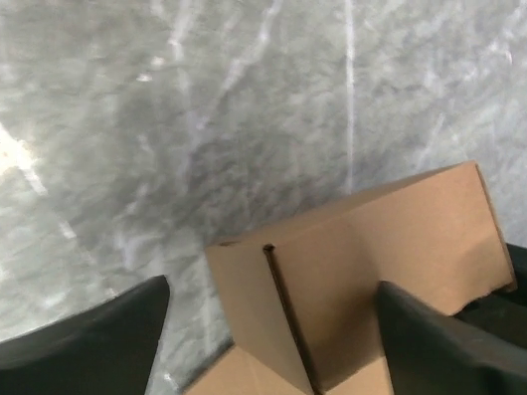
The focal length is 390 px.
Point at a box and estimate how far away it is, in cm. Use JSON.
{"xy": [297, 281], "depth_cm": 14.0}
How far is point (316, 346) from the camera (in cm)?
14.2
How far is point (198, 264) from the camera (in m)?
0.225
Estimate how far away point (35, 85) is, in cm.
17.4
